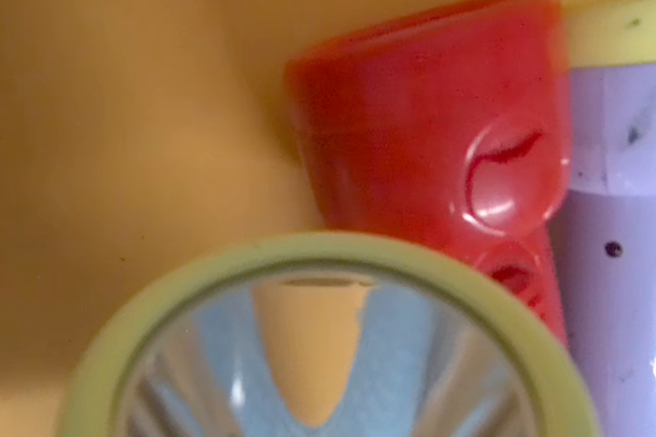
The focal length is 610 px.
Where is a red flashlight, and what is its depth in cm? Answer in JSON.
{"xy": [431, 101], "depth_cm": 8.7}
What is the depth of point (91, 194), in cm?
11.3
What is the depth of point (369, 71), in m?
0.087
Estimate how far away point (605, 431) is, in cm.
12.7
